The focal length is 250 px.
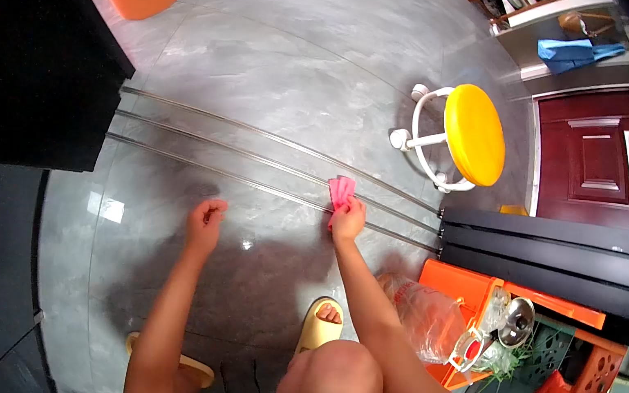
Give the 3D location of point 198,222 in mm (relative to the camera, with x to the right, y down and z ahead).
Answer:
(-193, 42, 386)

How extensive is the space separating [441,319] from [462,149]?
1.199 feet

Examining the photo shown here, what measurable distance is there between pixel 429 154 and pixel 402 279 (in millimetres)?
390

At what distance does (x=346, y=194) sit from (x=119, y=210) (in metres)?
0.532

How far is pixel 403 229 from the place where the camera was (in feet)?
2.272

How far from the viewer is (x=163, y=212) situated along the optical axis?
1.533 feet

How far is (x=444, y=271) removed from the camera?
690 millimetres

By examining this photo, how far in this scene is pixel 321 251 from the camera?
0.607m

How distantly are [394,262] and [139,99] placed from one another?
0.790 meters

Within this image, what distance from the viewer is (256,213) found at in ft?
1.801

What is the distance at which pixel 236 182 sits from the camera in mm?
528

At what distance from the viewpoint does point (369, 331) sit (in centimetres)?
37.5

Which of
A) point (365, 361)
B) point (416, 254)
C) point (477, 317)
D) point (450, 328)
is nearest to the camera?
point (365, 361)

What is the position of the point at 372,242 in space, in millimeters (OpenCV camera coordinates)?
(158, 120, 657)

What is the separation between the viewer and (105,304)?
0.403m

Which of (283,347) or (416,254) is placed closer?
(283,347)

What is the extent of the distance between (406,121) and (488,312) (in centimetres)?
59.5

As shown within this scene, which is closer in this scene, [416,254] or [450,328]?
[450,328]

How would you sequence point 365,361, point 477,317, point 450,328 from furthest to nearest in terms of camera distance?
point 477,317, point 450,328, point 365,361

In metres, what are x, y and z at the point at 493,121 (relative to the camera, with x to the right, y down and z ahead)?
(0.467, -0.203, 0.511)

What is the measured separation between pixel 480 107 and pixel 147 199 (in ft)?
2.607

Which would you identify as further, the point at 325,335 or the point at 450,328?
the point at 325,335

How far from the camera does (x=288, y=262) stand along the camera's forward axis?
0.581 m
